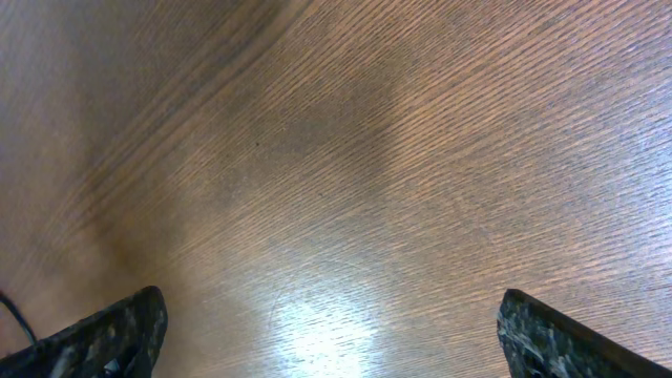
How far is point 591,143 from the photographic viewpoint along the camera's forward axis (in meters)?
0.141

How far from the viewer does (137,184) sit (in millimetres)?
274

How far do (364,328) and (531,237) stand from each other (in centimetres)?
11.6

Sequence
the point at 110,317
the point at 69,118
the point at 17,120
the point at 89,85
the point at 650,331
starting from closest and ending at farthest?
1. the point at 110,317
2. the point at 650,331
3. the point at 89,85
4. the point at 69,118
5. the point at 17,120

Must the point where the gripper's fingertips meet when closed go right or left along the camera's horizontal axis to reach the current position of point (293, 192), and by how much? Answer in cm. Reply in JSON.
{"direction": "left", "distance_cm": 2.5}

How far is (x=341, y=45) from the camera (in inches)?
6.81

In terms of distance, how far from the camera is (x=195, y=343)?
1.009 ft

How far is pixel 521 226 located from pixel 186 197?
8.67 inches

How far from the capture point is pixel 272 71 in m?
0.193

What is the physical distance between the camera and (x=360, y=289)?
0.213 m

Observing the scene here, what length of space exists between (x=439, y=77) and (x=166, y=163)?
7.89 inches

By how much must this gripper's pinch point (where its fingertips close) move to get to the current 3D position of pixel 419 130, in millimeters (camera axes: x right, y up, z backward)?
(43, 63, -75)

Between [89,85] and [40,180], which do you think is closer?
[89,85]

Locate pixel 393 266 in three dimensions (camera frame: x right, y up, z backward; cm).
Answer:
(3.5, -4.6, -19.8)

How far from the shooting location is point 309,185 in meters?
0.206

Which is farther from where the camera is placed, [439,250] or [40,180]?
[40,180]

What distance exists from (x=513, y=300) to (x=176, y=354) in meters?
0.336

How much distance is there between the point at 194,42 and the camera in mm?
210

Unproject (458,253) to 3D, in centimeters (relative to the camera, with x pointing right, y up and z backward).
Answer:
(6.6, -3.5, -18.0)

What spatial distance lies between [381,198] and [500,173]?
0.061 metres

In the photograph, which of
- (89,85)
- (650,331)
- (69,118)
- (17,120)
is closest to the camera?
(650,331)

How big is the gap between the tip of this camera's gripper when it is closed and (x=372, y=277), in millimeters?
116

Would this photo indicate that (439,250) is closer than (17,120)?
Yes

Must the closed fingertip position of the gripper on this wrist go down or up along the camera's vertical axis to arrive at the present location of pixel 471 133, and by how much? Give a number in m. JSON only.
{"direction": "up", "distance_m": 0.060}

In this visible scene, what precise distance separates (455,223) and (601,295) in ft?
0.236

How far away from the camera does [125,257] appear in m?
0.314

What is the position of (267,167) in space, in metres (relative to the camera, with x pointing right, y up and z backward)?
(-0.042, 0.013, -0.215)
